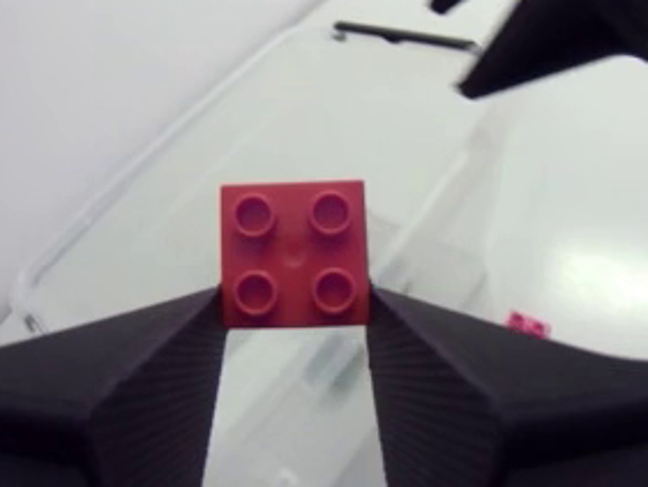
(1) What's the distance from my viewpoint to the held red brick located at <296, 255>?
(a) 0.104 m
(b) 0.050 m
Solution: (a) 0.104 m
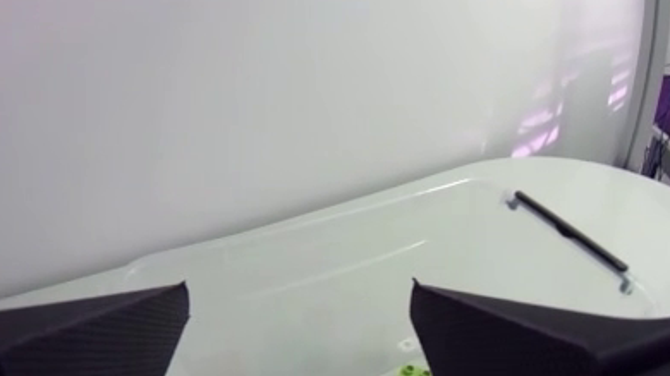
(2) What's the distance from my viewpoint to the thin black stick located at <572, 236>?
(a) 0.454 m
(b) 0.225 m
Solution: (b) 0.225 m
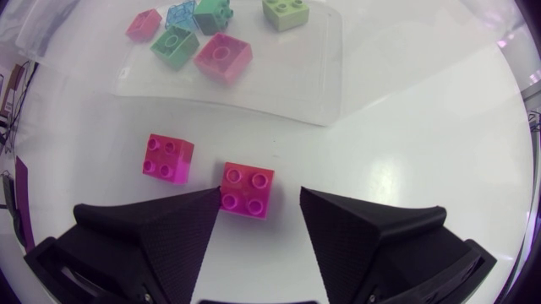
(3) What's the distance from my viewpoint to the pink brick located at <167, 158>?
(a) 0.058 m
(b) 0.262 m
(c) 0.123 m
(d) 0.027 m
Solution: (c) 0.123 m
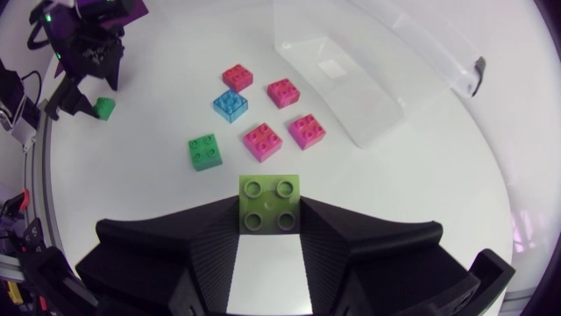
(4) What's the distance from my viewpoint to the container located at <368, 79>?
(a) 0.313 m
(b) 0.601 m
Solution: (a) 0.313 m
